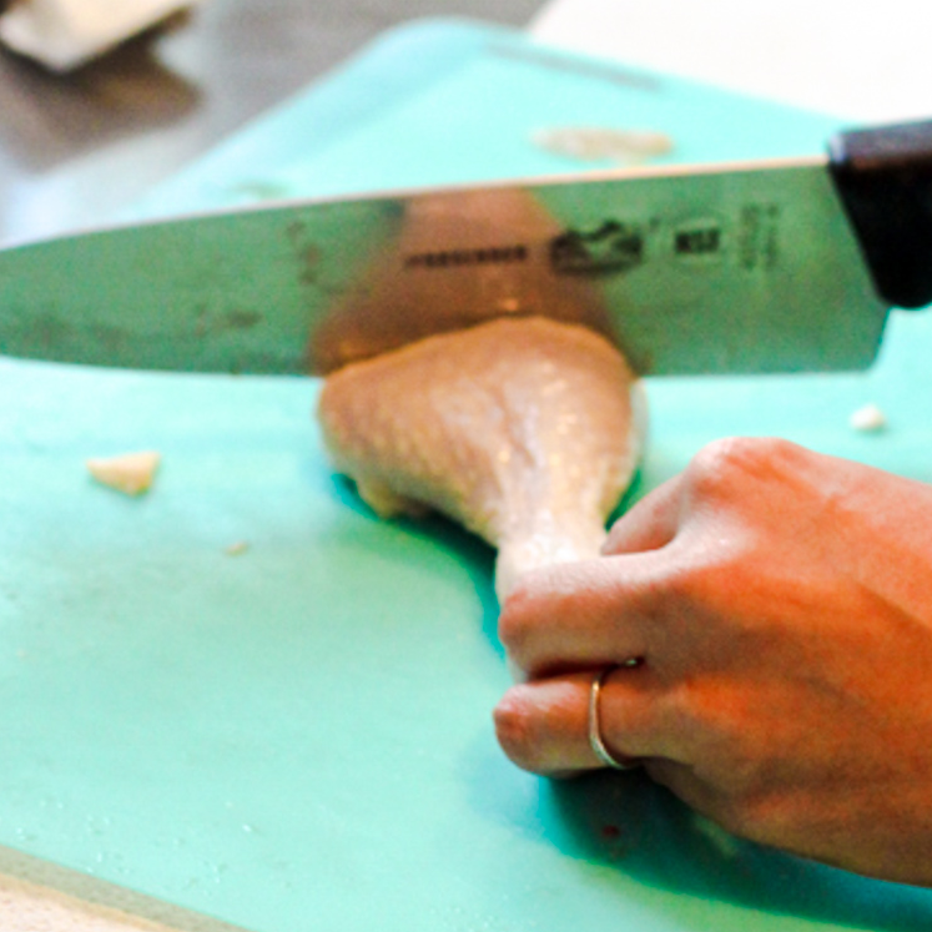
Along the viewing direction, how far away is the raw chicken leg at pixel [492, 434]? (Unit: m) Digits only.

0.575

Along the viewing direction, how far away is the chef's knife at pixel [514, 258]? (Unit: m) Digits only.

0.597

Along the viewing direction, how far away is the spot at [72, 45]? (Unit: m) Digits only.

0.741

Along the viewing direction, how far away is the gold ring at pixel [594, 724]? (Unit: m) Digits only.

0.505

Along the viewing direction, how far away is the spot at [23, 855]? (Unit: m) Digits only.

0.511

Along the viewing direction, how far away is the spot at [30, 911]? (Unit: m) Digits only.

0.502

